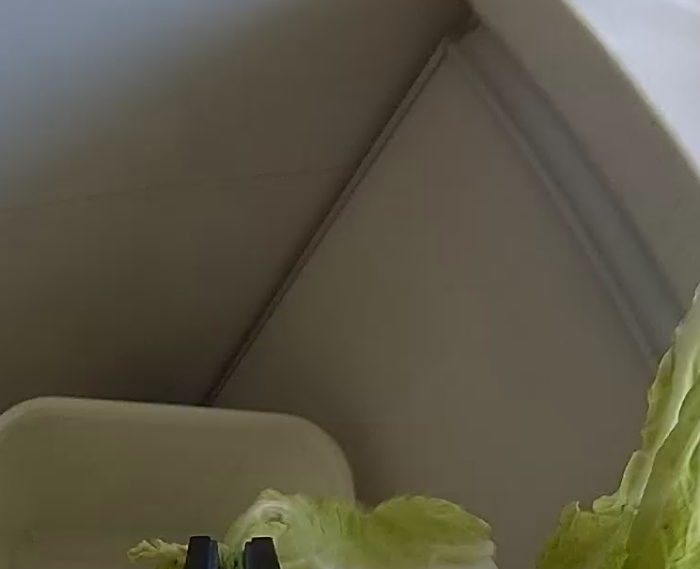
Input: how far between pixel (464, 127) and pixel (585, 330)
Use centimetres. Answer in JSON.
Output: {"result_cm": 11.2}
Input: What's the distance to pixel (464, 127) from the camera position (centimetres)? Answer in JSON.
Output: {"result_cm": 33.2}
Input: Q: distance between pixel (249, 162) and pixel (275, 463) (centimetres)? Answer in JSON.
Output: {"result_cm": 18.8}
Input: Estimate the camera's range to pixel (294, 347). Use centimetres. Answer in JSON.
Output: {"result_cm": 49.4}
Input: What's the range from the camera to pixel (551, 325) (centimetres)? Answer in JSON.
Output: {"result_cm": 31.3}
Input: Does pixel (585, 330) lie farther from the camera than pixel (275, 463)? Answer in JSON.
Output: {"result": false}
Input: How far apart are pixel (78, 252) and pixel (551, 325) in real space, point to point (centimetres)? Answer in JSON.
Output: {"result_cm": 23.9}
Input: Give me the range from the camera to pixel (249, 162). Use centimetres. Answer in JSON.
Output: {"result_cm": 35.2}
